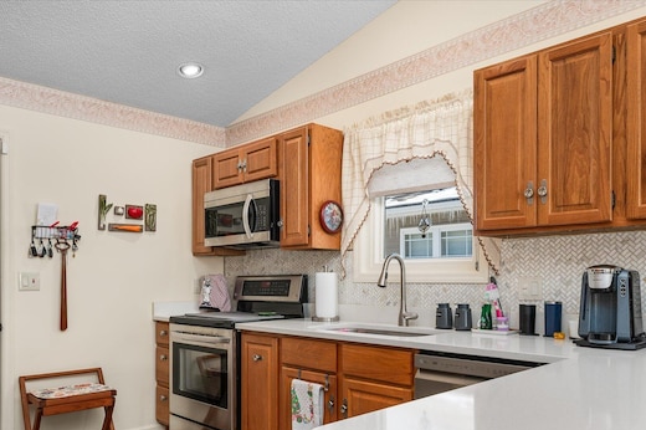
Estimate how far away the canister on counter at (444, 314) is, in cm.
281.2
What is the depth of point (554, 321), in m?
2.416
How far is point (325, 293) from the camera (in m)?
3.387
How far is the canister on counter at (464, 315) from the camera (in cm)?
272.7
